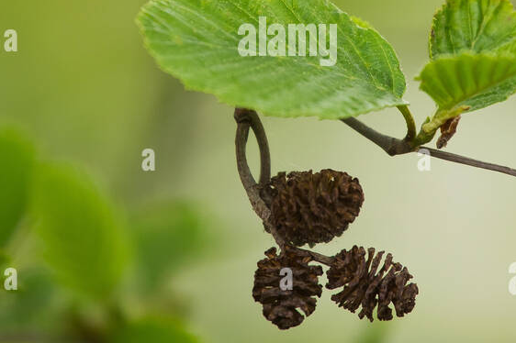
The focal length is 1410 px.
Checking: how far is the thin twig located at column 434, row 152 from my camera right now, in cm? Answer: 23.4
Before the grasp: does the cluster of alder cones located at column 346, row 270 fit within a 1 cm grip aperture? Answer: no
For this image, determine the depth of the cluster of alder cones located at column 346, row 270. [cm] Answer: 24.4
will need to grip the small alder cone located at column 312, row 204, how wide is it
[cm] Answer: 1.3
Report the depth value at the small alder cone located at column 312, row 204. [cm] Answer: 24.0
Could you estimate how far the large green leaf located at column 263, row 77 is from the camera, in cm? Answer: 22.7
